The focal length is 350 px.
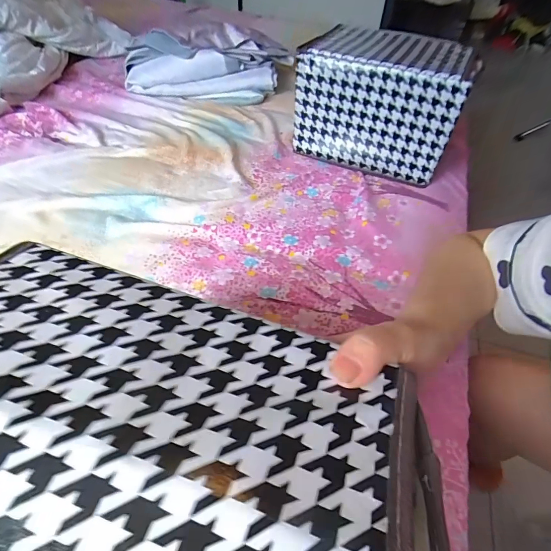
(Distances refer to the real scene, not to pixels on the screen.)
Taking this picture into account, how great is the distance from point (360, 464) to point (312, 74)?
0.60 m

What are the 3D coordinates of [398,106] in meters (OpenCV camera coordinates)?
(0.195, -0.267, 0.555)

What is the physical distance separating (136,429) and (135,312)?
0.223 ft

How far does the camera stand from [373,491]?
0.13 meters

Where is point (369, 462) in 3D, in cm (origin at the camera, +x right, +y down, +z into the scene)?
(3.8, 7.6, 14.2)

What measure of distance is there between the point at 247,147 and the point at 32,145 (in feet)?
1.28

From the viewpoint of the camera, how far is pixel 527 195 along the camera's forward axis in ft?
6.30

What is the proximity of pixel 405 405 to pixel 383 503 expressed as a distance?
0.05 metres

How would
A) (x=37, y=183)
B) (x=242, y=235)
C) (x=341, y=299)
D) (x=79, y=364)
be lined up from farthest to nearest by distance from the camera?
(x=37, y=183) → (x=242, y=235) → (x=341, y=299) → (x=79, y=364)

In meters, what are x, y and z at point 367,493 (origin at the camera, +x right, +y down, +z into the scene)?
(0.035, 0.082, 0.132)

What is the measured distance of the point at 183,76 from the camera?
2.669 feet

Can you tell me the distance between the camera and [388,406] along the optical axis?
0.17 m

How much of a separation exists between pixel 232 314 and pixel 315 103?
1.726ft

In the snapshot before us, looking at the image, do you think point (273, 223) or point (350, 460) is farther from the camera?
point (273, 223)

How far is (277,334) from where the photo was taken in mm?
192

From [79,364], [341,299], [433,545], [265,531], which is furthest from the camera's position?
[341,299]

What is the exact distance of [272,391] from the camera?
16.4 centimetres

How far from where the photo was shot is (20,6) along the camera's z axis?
0.84 meters

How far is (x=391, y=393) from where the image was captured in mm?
172

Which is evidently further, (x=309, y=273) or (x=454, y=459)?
(x=309, y=273)

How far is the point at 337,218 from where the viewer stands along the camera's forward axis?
1.736ft

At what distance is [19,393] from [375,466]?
0.15 m

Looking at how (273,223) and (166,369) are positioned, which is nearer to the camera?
(166,369)
